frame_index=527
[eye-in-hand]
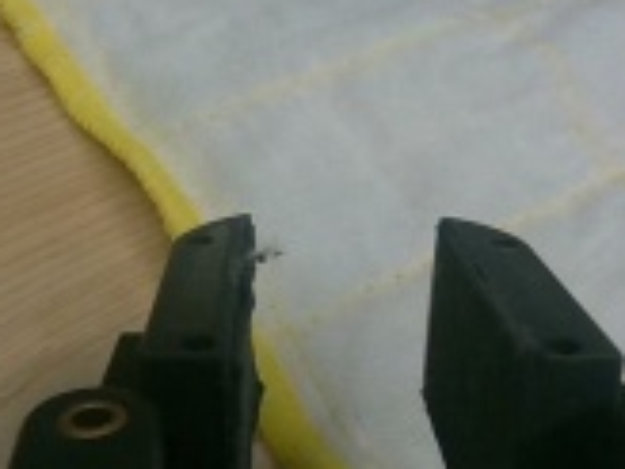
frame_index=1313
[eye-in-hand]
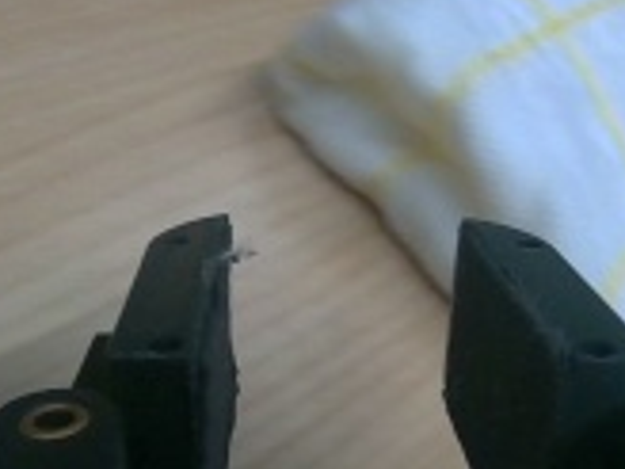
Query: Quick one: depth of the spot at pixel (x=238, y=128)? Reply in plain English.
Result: The depth of the spot at pixel (x=238, y=128) is 17.4 centimetres.
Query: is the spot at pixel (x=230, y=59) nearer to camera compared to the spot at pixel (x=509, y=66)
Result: No
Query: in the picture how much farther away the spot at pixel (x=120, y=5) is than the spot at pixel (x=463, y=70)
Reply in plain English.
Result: The range offset of the spot at pixel (x=120, y=5) beyond the spot at pixel (x=463, y=70) is 3.4 centimetres.
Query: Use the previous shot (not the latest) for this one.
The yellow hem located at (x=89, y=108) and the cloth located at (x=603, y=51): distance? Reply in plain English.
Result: The Euclidean distance from the yellow hem located at (x=89, y=108) to the cloth located at (x=603, y=51) measures 12.3 centimetres.
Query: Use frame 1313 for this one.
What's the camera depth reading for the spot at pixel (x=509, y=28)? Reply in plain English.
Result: The camera depth at the spot at pixel (x=509, y=28) is 16.3 centimetres.
